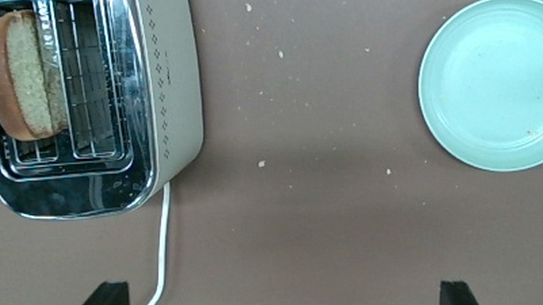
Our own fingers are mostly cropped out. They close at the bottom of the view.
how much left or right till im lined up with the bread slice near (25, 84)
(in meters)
left: 0.222 m
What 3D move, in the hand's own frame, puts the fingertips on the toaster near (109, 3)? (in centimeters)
left: 16.4 cm / up: 11.3 cm / forward: 27.8 cm
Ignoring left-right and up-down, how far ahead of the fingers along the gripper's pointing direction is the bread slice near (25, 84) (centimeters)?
about 25.0 cm
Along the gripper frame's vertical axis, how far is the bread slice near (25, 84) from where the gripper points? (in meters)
up: 0.048 m
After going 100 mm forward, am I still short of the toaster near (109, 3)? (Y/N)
Y
